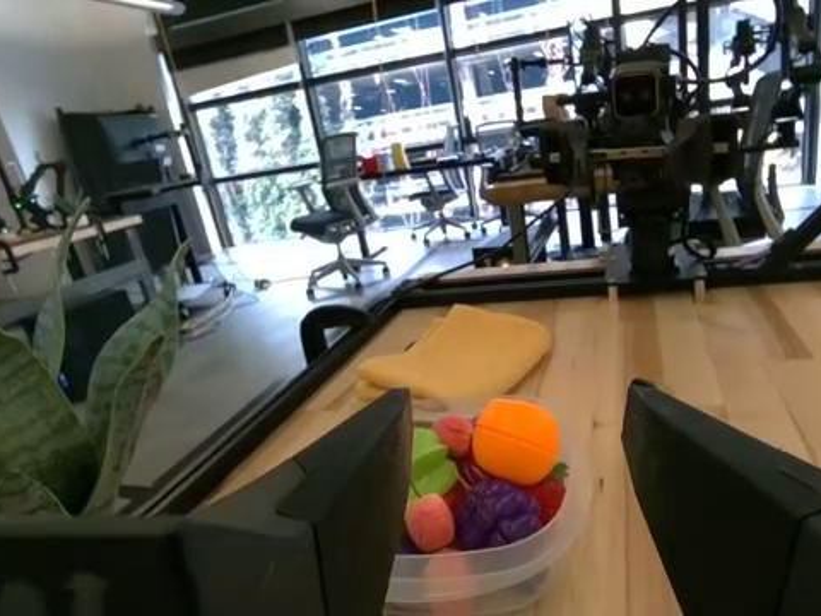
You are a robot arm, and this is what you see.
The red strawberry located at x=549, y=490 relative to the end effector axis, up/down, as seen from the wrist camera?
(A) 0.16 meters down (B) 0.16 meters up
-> (A)
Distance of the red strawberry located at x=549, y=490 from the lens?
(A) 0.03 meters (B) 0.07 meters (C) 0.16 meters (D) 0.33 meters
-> (D)
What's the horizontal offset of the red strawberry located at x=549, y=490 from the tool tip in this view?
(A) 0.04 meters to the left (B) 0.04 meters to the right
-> (B)
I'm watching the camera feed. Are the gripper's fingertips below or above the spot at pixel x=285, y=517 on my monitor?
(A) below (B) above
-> (B)
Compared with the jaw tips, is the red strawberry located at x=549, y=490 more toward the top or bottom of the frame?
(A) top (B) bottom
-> (B)
